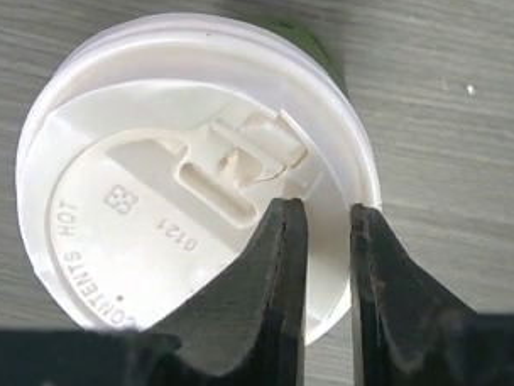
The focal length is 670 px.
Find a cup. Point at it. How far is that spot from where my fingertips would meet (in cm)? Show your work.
Where the fingertips would meet: at (328, 215), depth ≈ 14.9 cm
Cup: at (178, 122), depth ≈ 14.0 cm
Ahead = object depth − fingertip depth = 14.0 − 14.9 = -0.9 cm
Right of the fingertips ≈ -3.1 cm
Down from the fingertips ≈ -2.1 cm
Total distance = √(ahead² + right² + down²) = √((-0.9)² + (-3.1)² + (-2.1)²) = 3.9 cm
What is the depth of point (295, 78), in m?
0.145
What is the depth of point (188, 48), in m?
0.141
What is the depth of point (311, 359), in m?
0.307
